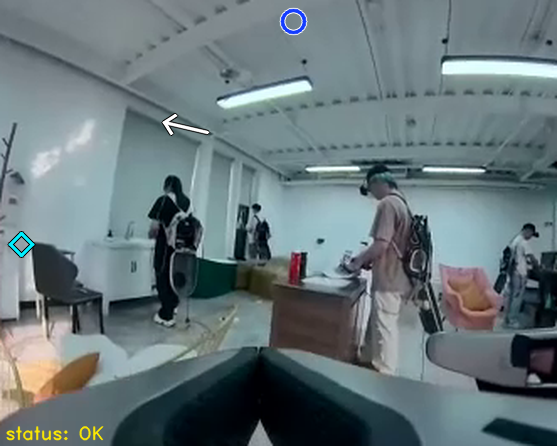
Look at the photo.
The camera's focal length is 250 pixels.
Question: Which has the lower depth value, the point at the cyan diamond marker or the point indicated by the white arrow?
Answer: point at the cyan diamond marker

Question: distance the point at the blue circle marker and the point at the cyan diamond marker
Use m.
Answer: 3.44

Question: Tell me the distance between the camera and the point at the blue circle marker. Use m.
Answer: 1.96

